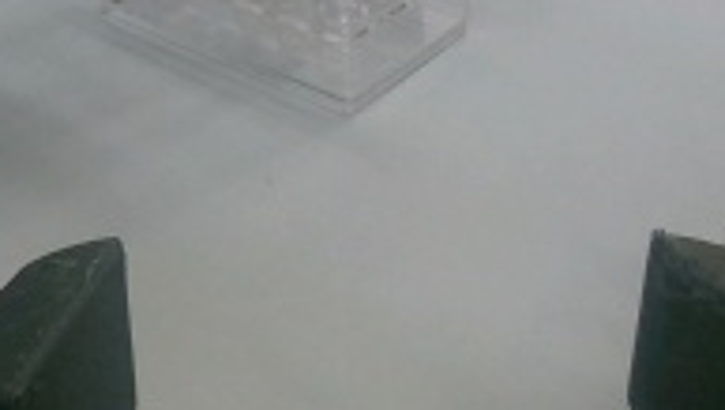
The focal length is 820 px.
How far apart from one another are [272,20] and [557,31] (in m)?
0.126

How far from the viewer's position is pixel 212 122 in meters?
0.321

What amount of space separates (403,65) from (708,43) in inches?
5.15

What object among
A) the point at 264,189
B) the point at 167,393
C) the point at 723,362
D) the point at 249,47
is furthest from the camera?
the point at 249,47

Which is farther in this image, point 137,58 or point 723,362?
point 137,58

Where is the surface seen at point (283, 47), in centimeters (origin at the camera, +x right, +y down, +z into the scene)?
(-3.2, -6.2, 33.5)

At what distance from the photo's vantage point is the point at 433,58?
0.354 meters

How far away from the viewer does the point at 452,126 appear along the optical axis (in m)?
0.316

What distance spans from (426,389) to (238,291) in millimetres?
68

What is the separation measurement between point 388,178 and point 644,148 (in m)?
0.094

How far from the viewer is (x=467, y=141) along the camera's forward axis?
0.308 m

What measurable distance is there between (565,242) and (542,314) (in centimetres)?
3.3

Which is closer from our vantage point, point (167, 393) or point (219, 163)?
point (167, 393)

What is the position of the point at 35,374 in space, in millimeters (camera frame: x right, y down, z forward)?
(-29, 15, 71)

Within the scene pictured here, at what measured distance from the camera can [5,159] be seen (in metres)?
0.304

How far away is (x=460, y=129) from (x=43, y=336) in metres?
0.250

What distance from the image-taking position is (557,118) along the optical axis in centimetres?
31.8

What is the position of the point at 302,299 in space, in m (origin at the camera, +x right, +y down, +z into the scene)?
(-0.018, 0.029, 0.247)

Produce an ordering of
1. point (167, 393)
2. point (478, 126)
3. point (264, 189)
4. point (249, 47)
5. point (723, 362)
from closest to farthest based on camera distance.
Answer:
1. point (723, 362)
2. point (167, 393)
3. point (264, 189)
4. point (478, 126)
5. point (249, 47)

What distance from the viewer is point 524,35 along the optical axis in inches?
14.43

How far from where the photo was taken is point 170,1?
15.11 inches

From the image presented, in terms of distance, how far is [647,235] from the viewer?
0.876 feet
